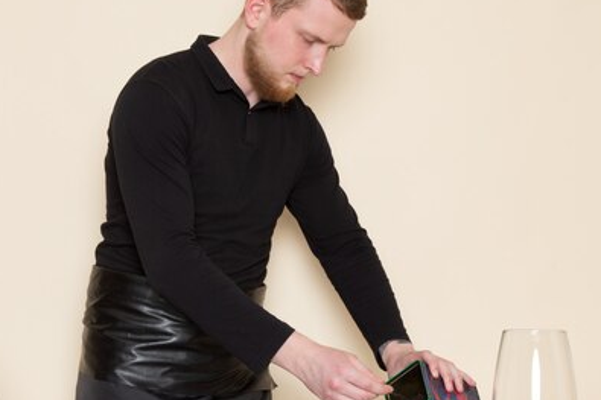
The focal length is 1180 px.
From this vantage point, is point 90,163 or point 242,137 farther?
point 90,163

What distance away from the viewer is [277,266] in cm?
285

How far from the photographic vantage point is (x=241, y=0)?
2.87 metres

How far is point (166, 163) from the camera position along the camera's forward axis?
2188 mm

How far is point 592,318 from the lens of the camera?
112 inches

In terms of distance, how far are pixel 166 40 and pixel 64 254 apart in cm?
57

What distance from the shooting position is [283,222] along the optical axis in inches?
113

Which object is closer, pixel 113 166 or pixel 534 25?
pixel 113 166

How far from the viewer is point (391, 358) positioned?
240 cm

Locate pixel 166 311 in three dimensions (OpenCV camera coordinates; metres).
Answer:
(-0.26, 0.22, 2.28)

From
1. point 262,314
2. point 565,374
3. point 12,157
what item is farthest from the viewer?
point 12,157

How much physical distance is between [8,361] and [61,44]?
770mm

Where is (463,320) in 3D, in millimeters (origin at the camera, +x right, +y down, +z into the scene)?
(387, 286, 2823)

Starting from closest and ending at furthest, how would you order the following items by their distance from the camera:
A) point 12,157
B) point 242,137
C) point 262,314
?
point 262,314
point 242,137
point 12,157

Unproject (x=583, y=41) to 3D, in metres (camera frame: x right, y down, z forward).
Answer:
(0.68, -0.38, 2.90)

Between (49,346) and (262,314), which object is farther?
(49,346)

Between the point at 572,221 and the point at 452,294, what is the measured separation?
0.34m

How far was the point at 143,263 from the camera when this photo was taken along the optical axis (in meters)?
2.14

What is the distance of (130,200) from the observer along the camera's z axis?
7.11 ft

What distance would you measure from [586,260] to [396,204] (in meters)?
0.47

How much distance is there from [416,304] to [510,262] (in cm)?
25

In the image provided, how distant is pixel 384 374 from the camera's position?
2.91 meters

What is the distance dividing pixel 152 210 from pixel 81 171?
74 centimetres
